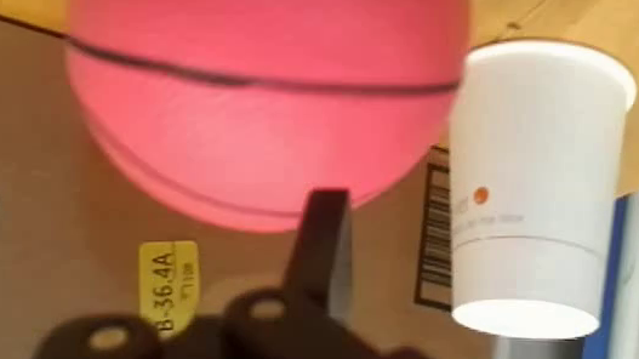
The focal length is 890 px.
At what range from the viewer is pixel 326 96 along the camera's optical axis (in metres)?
0.21

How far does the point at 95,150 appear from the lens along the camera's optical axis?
16.02 inches

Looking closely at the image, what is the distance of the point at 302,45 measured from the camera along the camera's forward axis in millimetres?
209

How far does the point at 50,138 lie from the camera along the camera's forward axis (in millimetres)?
402

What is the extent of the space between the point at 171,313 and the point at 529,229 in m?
0.16

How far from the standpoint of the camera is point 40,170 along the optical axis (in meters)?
0.40

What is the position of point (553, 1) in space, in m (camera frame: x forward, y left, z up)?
(0.332, -0.090, 0.069)

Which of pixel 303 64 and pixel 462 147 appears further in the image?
pixel 462 147

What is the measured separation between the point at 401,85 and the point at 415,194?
0.796 ft

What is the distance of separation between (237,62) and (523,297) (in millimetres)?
179

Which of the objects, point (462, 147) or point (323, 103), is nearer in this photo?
point (323, 103)

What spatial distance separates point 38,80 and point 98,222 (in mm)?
70

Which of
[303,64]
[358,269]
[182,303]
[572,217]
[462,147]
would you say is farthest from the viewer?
[358,269]

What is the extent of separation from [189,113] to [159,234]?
0.20 metres

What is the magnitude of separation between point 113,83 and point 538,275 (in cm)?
18.9

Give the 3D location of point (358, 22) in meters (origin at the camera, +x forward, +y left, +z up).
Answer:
(0.211, -0.009, 0.038)

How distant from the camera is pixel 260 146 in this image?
218mm

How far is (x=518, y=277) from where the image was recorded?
34.2cm

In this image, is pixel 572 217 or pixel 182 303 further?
pixel 182 303

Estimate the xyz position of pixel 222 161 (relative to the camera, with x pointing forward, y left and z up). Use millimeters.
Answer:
(221, 23, 5)

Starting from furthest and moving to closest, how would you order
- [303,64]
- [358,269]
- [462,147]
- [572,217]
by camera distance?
1. [358,269]
2. [462,147]
3. [572,217]
4. [303,64]

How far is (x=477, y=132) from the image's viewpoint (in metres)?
0.37

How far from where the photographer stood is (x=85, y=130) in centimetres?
40.8
